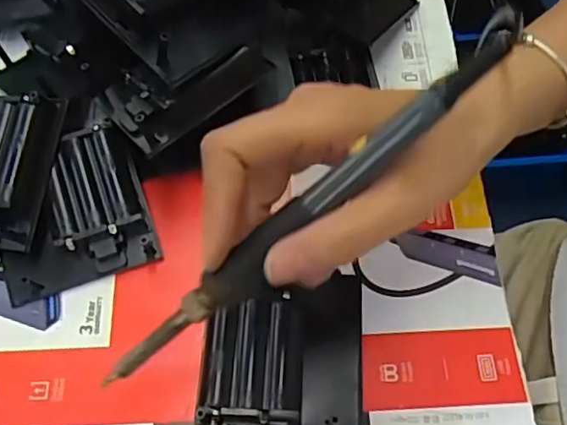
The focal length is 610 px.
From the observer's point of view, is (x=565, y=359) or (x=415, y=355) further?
(x=565, y=359)

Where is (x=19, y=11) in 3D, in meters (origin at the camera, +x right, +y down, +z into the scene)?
(-0.160, -0.122, 0.373)

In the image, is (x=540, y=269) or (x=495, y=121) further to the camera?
(x=540, y=269)

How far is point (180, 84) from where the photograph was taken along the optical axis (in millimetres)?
284

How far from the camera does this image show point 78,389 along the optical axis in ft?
0.96

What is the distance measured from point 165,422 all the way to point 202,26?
0.19 m

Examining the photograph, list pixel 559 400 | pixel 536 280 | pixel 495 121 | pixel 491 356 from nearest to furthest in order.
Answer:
pixel 495 121 → pixel 491 356 → pixel 559 400 → pixel 536 280

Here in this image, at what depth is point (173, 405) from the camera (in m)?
0.29

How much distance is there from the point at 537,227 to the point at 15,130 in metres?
0.38

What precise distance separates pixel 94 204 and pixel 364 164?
15.1 cm

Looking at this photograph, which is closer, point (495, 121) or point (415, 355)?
point (495, 121)

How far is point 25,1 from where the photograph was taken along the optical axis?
371 millimetres

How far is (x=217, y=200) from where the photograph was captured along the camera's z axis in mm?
228

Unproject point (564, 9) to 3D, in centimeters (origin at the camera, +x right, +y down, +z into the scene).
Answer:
(14.8, -10.7, 31.9)

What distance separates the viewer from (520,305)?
411mm

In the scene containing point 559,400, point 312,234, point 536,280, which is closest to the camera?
point 312,234

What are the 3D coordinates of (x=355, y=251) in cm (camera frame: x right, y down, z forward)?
(2.7, 1.5, 23.1)

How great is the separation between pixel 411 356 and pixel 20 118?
226 millimetres

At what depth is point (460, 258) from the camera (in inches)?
12.67

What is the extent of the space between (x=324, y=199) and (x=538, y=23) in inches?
7.05

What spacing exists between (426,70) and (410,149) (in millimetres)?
169

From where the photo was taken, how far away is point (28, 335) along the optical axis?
303mm

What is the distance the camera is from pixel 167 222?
1.093ft
